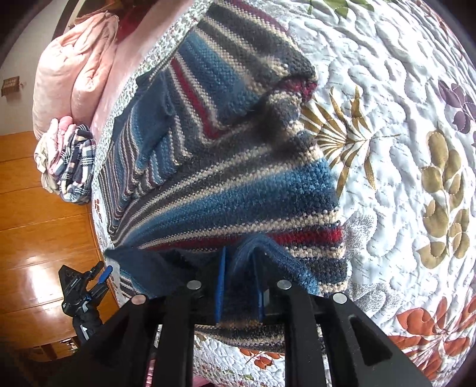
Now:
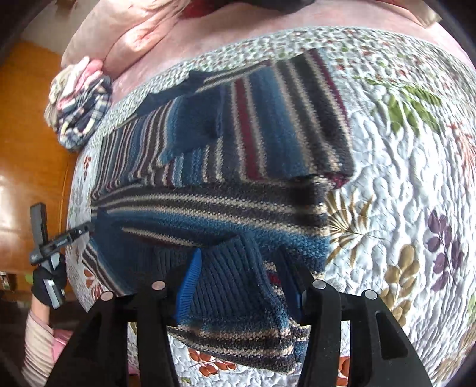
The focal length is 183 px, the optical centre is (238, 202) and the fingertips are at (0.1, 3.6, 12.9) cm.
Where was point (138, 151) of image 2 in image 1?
[123, 171]
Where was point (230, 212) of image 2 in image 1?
[211, 183]
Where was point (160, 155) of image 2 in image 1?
[136, 163]
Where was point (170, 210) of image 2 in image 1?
[164, 209]
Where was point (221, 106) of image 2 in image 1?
[165, 89]
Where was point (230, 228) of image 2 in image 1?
[217, 200]
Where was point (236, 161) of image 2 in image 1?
[195, 130]
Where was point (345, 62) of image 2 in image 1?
out of view
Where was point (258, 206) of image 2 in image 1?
[232, 162]
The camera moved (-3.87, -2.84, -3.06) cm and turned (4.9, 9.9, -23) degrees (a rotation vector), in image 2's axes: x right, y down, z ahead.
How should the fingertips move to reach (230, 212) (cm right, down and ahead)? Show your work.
In image 1: (211, 183)
Lens distortion: small
Corrected for the turn = (211, 183) rotated by (-4.9, -9.9, 23) degrees = (186, 182)
Parallax in x = 186 − 230 = -44 px
Pixels from centre = 186 − 238 = -52 px
Depth = (focal length × move right − pixels from centre × move ahead) ÷ parallax = (183 × (-3.87) − (-52) × (-3.06)) ÷ (-44) = (-708.21 − 159.12) ÷ (-44) = -867.33 ÷ (-44) = 19.7 cm
Right of the camera = (x − centre x) × depth ÷ focal length = (230 − 238) × 19.7 ÷ 183 = -0.9 cm
Down from the camera = (y − centre y) × depth ÷ focal length = (212 − 202) × 19.7 ÷ 183 = 1.1 cm
Offset = (right, down, depth) − fingertips = (-0.9, 1.1, 19.7) − (0.1, 3.6, 12.9) = (-1.0, -2.5, 6.8) cm
Is that point where the fingertips would close? no
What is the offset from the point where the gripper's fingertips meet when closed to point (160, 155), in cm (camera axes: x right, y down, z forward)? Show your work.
In image 1: (136, 163)
Lens distortion: too large to triangulate
Depth ≈ 23.2 cm
Right of the camera ≈ -10.8 cm
Down from the camera ≈ -6.6 cm
Offset = (right, down, depth) − fingertips = (-10.8, -6.6, 23.2) − (0.1, 3.6, 12.9) = (-10.9, -10.2, 10.3) cm
Is that point where the fingertips would close? no
